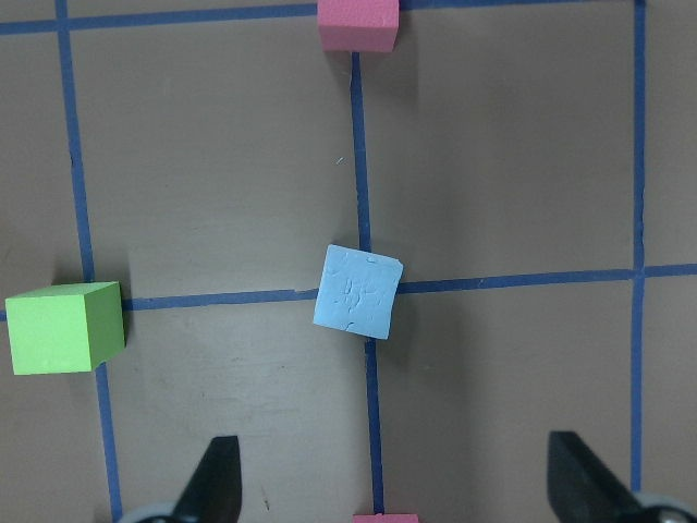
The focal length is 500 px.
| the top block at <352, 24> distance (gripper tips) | 0.305 m |
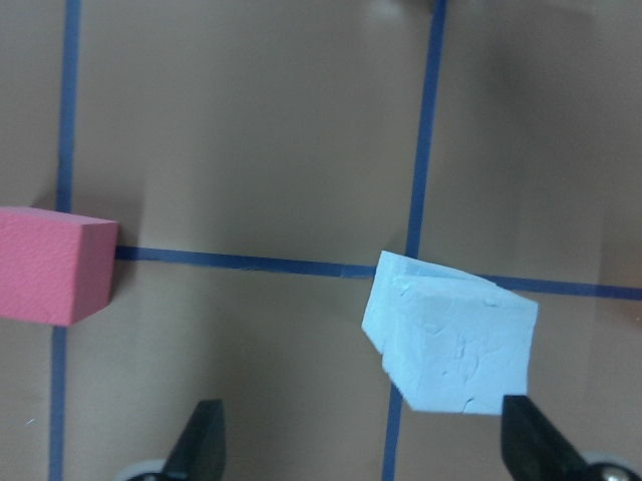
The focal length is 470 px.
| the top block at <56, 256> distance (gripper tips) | 0.197 m |
